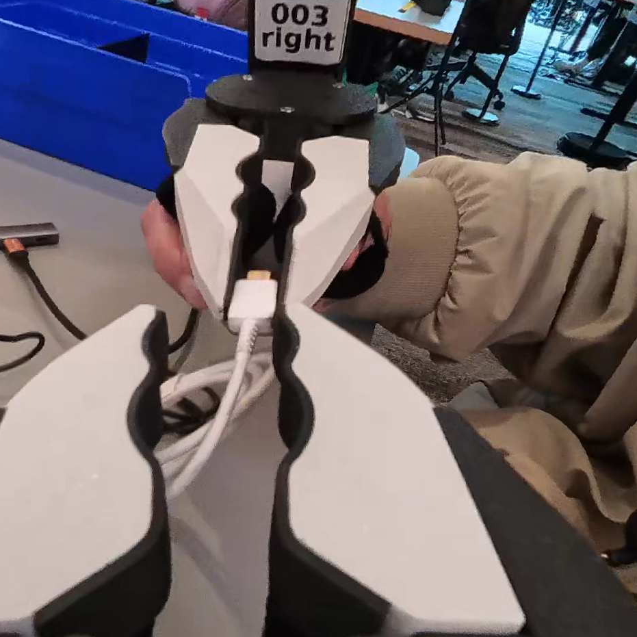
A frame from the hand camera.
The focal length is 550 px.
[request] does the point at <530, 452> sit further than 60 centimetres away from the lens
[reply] No.
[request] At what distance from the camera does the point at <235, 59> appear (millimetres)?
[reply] 588 millimetres.
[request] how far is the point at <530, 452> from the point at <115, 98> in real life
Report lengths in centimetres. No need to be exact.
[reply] 39 centimetres.
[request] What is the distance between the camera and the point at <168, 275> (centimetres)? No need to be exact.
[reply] 22 centimetres.
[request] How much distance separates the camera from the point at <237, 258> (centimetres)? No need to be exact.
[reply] 16 centimetres.
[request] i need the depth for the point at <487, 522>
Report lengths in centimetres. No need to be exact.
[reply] 8 centimetres.
